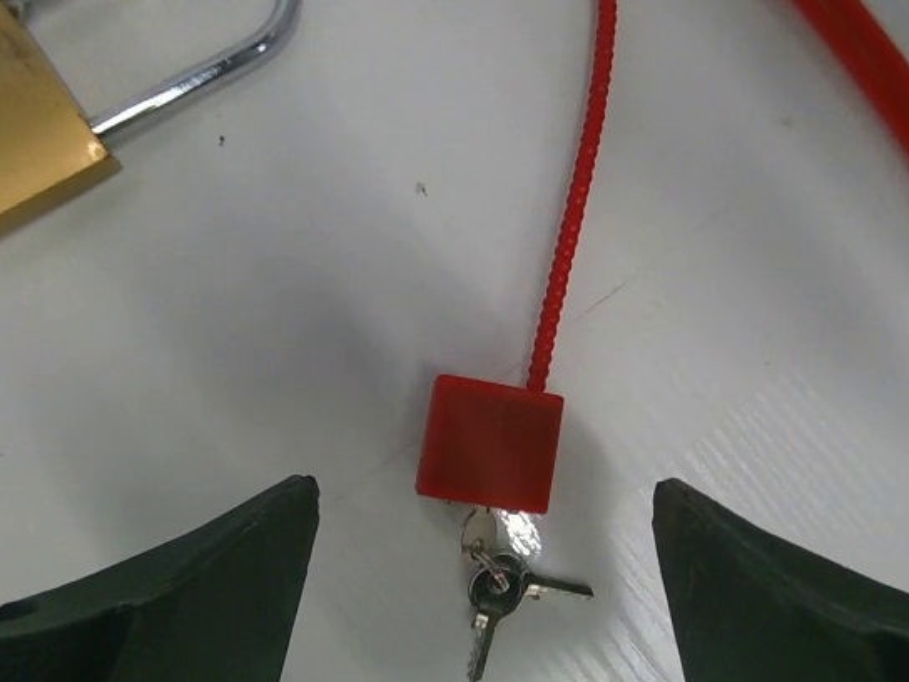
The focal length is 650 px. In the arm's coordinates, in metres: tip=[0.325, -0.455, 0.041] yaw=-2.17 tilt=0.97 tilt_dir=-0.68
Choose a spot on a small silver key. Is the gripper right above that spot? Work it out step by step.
Small silver key: at (492, 602)
Spot straight below the gripper: (478, 490)
Gap right in the picture ≈ 0.005 m
Gap up in the picture ≈ -0.030 m
Picture right, in the arm's axes = (cos(yaw), sin(yaw)) = (cos(-2.17), sin(-2.17)) = (-0.564, -0.826)
Picture up, in the arm's axes = (-sin(yaw), cos(yaw)) = (0.826, -0.564)
Move = gap right * picture right + gap up * picture up = 0.005 * (-0.564, -0.826) + (-0.030) * (0.826, -0.564) = (-0.028, 0.013) m
Goal = tip + move = (0.325, -0.455) + (-0.028, 0.013) = (0.297, -0.442) m
Distance to move = sqrt((-0.028)^2 + 0.013^2) = 0.031 m
Lined up (within 0.02 m)? 0.031 >= 0.02, so no
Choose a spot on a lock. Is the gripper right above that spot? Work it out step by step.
Lock: at (32, 151)
Spot straight below the gripper: (478, 490)
Gap right in the picture ≈ -0.109 m
Gap up in the picture ≈ 0.084 m
Picture right, in the arm's axes = (cos(yaw), sin(yaw)) = (cos(-2.17), sin(-2.17)) = (-0.564, -0.826)
Picture up, in the arm's axes = (-sin(yaw), cos(yaw)) = (0.826, -0.564)
Move = gap right * picture right + gap up * picture up = -0.109 * (-0.564, -0.826) + 0.084 * (0.826, -0.564) = (0.131, 0.043) m
Goal = tip + move = (0.325, -0.455) + (0.131, 0.043) = (0.456, -0.412) m
Distance to move = sqrt(0.131^2 + 0.043^2) = 0.138 m
Lined up (within 0.02 m)? 0.138 >= 0.02, so no
